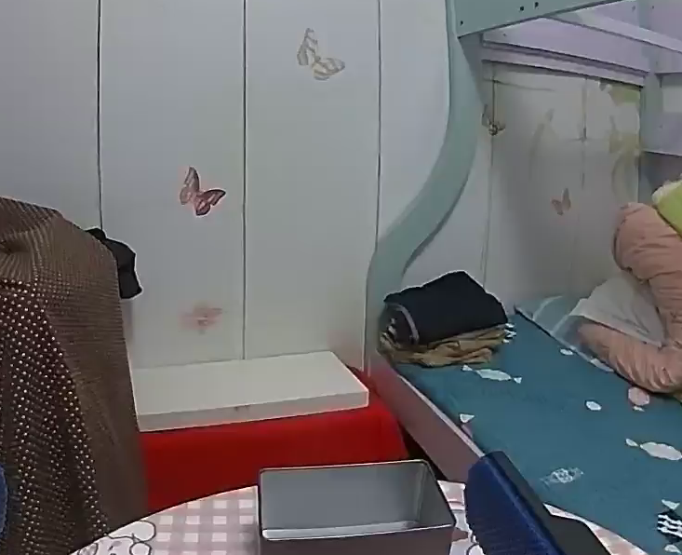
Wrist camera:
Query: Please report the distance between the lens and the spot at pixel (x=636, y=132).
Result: Somewhere near 201.5 centimetres.
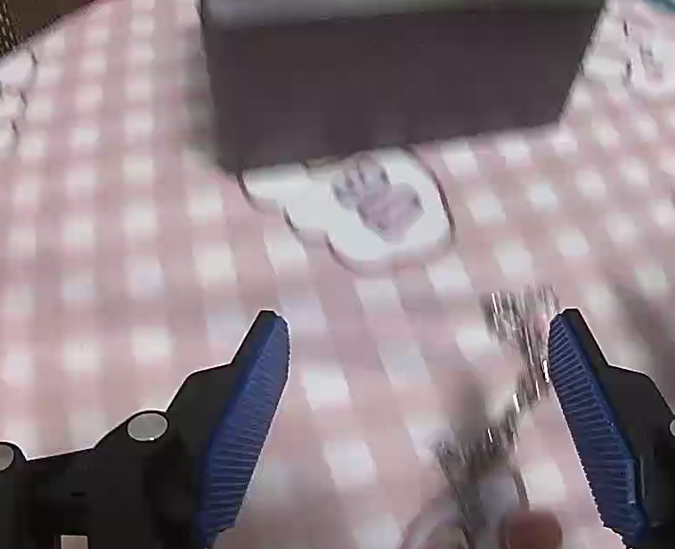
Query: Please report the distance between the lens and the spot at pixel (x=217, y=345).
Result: Somewhere near 16.7 centimetres.
